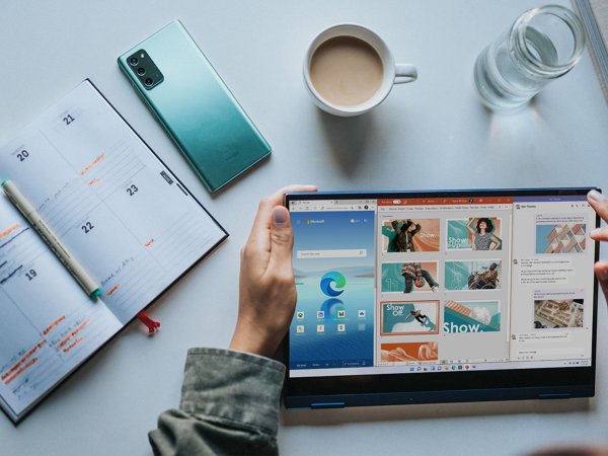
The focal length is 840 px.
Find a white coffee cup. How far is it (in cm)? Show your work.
Position in the image: (378, 79)
Edge pixels: (304, 63), (415, 78)
Size in pixels = sqrt((415 - 304)**2 + (78 - 63)**2) = 112 px
Physical size ~ 10.7 cm
Distance = focal length * physical size / size in pixels = 840 * 10.7 / 112 = 80.2 cm
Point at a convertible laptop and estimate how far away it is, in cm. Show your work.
Position in the image: (443, 298)
Edge pixels: (297, 307), (595, 286)
Size in pixels = sqrt((595 - 297)**2 + (307 - 286)**2) = 299 px
Physical size ~ 28.8 cm
Distance = focal length * physical size / size in pixels = 840 * 28.8 / 299 = 80.9 cm
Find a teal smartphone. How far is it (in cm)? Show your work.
Position in the image: (194, 105)
Edge pixels: (145, 41), (242, 172)
Size in pixels = sqrt((242 - 145)**2 + (172 - 41)**2) = 163 px
Physical size ~ 16.1 cm
Distance = focal length * physical size / size in pixels = 840 * 16.1 / 163 = 83.0 cm
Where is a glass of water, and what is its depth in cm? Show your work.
Position in the image: (528, 57)
Edge pixels: (481, 98), (576, 15)
Size in pixels = sqrt((576 - 481)**2 + (98 - 15)**2) = 126 px
Physical size ~ 12.2 cm
Distance = focal length * physical size / size in pixels = 840 * 12.2 / 126 = 81.3 cm
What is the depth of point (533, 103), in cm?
86.0
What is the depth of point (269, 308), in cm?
77.6
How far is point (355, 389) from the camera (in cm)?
81.3
